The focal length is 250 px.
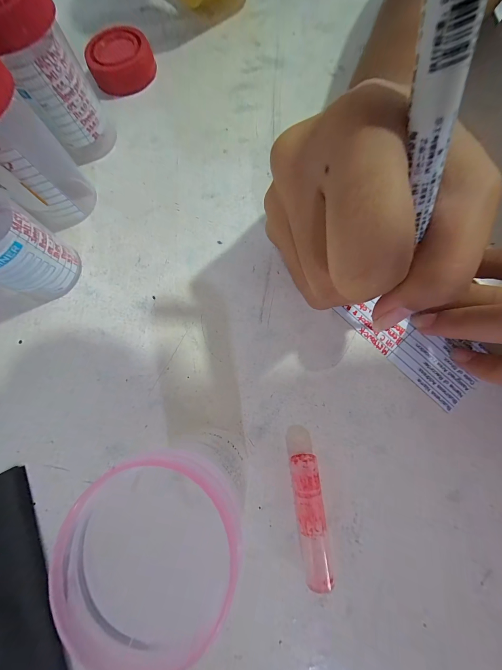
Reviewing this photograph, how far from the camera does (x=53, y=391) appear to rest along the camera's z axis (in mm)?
127

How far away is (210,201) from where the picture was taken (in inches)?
5.83

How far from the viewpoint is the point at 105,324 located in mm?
134

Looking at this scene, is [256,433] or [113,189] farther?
[113,189]

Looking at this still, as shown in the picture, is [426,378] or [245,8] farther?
[245,8]

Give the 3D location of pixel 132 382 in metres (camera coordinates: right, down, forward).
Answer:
(-0.060, 0.024, 0.126)

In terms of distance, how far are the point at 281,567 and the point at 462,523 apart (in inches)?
3.08

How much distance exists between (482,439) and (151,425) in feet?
0.50

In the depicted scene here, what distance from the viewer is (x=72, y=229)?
0.15 metres

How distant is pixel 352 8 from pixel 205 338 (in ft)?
0.86

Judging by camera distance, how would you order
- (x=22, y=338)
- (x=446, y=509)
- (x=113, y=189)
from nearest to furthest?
(x=446, y=509) → (x=22, y=338) → (x=113, y=189)

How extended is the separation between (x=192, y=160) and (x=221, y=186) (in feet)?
0.10

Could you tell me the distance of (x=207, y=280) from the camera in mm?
137

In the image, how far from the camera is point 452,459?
109 mm

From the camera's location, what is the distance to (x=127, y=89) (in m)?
0.17

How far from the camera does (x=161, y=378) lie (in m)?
0.12

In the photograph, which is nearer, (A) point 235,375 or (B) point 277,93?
(A) point 235,375

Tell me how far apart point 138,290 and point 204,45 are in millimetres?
188

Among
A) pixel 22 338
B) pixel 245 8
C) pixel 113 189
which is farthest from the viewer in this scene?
pixel 245 8

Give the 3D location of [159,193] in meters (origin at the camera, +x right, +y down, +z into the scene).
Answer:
(-0.056, -0.087, 0.151)

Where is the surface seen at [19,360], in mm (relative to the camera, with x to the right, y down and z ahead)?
(-124, 13, 132)

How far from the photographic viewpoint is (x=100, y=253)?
0.473 ft

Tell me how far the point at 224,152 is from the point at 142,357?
136 millimetres
